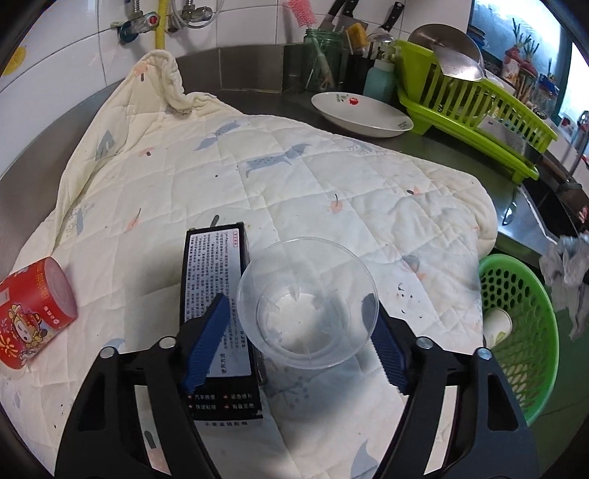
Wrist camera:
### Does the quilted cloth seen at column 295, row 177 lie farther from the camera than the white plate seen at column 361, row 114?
nope

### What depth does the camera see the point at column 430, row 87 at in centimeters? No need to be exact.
I'd estimate 29 cm.

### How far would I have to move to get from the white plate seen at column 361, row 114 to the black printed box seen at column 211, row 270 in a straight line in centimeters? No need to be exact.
Looks like 40 cm.

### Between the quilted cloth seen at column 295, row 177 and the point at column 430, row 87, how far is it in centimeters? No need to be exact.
About 32 cm.

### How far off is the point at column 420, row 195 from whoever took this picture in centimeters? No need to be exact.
Roughly 23 cm from the viewpoint.

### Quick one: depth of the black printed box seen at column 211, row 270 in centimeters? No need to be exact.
It's about 13 cm away.

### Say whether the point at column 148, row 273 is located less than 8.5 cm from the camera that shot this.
nope

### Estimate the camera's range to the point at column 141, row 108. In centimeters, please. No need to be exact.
25 cm.

